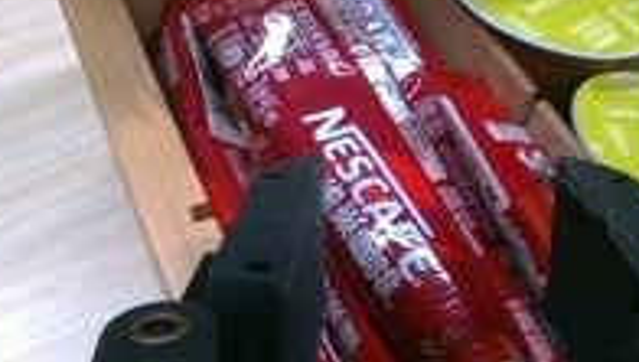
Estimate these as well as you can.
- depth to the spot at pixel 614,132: 0.137 m
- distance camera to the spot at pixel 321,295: 0.093 m
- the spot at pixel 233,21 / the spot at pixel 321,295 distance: 0.078 m
